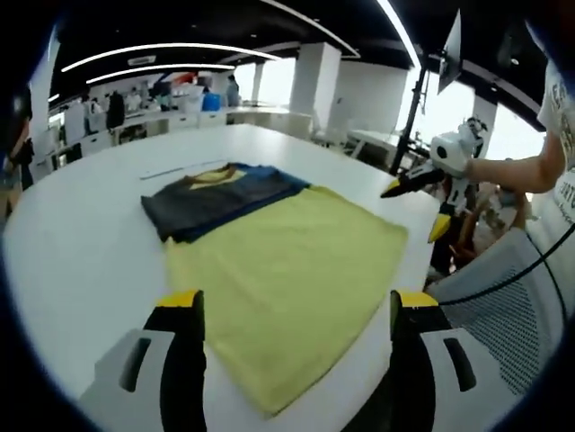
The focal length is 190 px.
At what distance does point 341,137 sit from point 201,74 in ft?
16.724

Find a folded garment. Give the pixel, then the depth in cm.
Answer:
(216,193), 34.0 cm

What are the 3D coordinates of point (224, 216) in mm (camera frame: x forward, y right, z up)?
(287, -113, -7)

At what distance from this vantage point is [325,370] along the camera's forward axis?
126mm

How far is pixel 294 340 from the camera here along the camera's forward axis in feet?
0.491

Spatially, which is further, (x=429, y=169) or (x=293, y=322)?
(x=429, y=169)

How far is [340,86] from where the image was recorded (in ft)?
14.140

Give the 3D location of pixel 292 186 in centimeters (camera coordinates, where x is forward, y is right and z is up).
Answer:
(41.1, -0.7, 5.5)

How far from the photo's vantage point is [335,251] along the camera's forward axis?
266mm

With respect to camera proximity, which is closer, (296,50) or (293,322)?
(293,322)

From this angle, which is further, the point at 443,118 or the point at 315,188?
the point at 443,118

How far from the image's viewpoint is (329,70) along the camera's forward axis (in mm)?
3533

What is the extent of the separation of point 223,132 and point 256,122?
231.4 cm

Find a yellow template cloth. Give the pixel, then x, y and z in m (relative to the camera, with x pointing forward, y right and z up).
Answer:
(287,261), at (0.236, -0.010, -0.062)

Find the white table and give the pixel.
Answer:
[81,261]

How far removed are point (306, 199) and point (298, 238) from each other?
4.87 inches

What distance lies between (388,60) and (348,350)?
5.424 metres

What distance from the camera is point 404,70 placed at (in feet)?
10.298

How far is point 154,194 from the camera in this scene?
307mm

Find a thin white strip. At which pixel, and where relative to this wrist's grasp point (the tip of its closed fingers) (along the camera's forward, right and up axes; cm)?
(180, 169), offset (30.2, -30.1, 16.1)

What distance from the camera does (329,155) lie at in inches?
28.61
